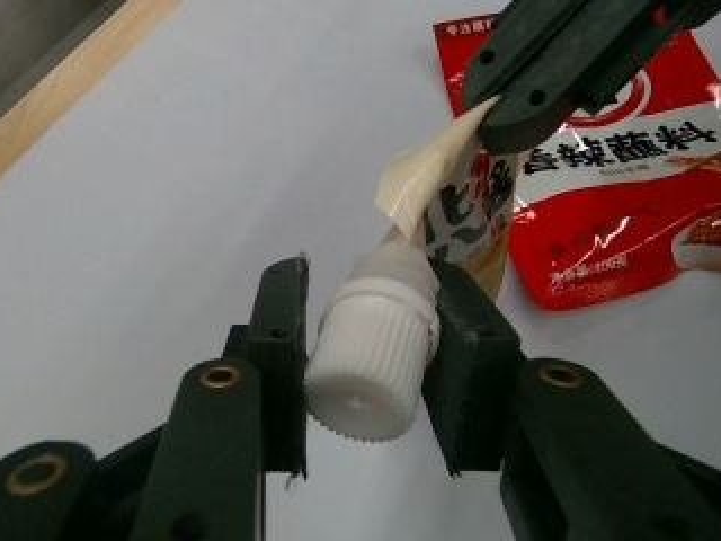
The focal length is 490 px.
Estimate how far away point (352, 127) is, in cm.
33.5
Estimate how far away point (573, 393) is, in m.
0.067
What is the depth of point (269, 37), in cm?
39.7
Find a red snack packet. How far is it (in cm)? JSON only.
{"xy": [652, 185], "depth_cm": 25.6}
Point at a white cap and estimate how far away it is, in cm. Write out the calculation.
Location: (377, 343)
Edge pixels: (323, 323), (430, 357)
Size in pixels = sqrt((430 - 323)**2 + (357 - 323)**2) = 112 px
Physical size ~ 1.9 cm
Distance from the camera = focal length * physical size / size in pixels = 490 * 1.9 / 112 = 8.3 cm
